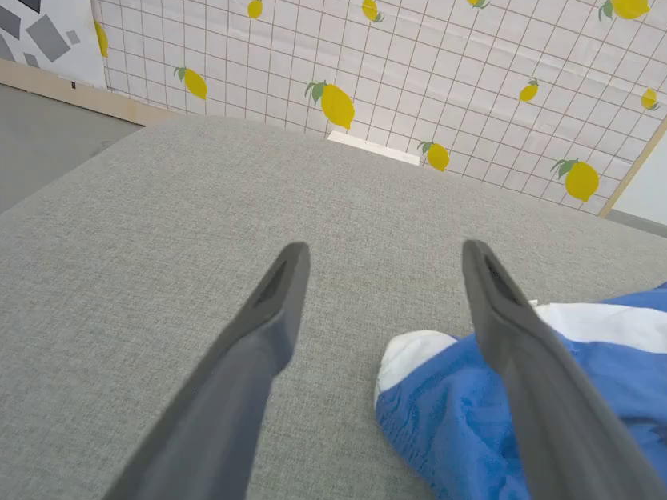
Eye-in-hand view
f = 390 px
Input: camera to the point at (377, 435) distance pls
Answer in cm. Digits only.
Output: 18.1
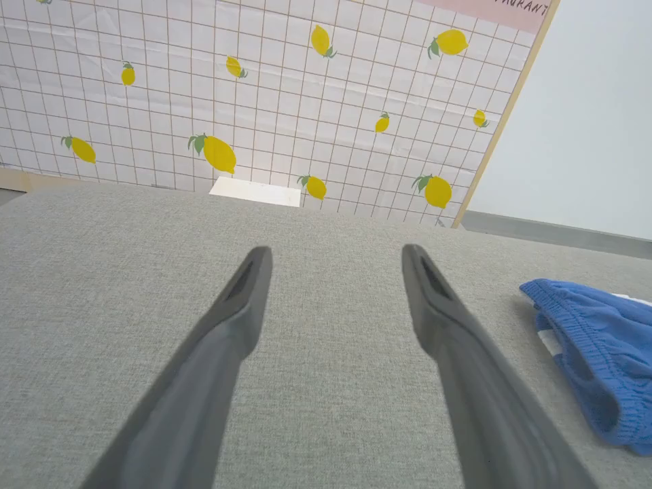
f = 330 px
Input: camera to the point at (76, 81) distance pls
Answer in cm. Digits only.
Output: 70.1
